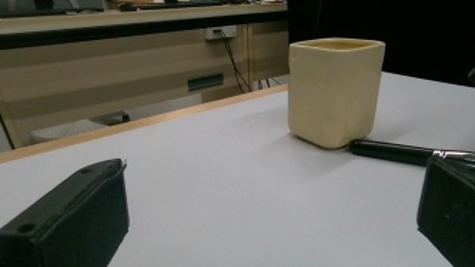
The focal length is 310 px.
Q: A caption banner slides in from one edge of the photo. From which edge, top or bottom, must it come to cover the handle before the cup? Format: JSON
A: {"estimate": "bottom"}
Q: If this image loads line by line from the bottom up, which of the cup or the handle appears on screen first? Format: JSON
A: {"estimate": "the handle"}
